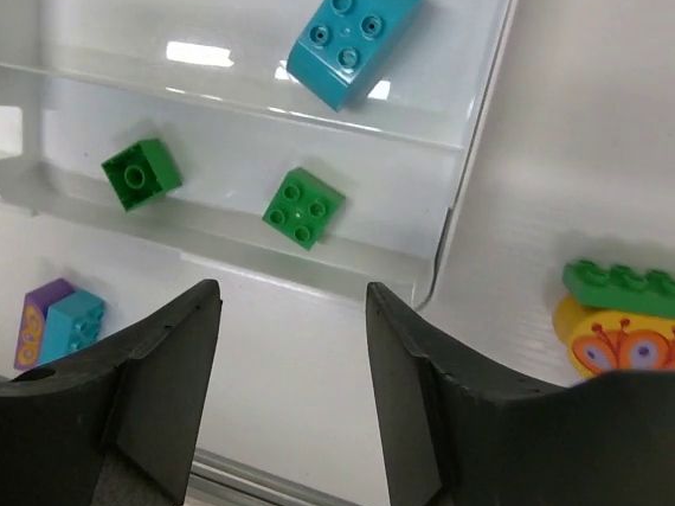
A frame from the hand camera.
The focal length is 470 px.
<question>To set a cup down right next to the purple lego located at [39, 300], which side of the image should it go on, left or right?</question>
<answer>Left.</answer>
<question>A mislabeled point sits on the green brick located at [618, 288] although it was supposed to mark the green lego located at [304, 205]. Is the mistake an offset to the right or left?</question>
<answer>Right.</answer>
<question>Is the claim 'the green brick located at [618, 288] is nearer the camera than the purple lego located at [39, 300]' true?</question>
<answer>Yes.</answer>
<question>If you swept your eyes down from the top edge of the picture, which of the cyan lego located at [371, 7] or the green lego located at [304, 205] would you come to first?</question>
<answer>The cyan lego.</answer>
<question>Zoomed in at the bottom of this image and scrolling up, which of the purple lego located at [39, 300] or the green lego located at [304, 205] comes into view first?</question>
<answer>The purple lego.</answer>
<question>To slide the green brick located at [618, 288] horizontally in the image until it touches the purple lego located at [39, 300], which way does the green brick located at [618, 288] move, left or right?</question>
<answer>Left.</answer>
